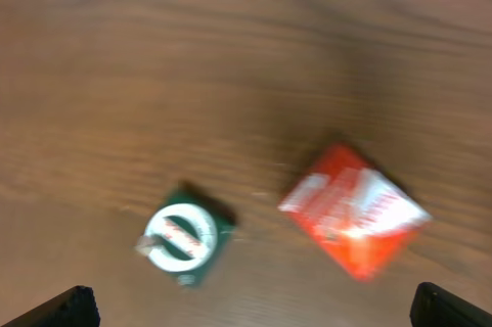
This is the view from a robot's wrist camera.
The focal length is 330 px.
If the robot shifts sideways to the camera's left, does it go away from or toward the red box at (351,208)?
away from
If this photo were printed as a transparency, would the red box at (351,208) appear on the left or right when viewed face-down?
left
